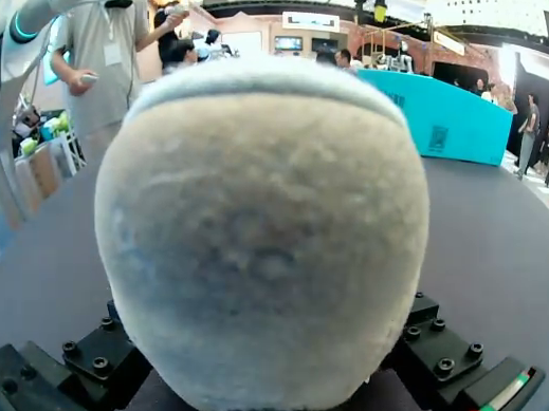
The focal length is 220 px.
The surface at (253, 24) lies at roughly 427.6 cm from the camera.
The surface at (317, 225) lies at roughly 3.6 cm from the camera.
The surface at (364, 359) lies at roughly 4.3 cm from the camera.
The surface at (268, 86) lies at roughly 3.8 cm from the camera.
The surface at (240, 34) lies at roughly 441.4 cm from the camera.
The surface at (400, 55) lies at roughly 309.7 cm from the camera.
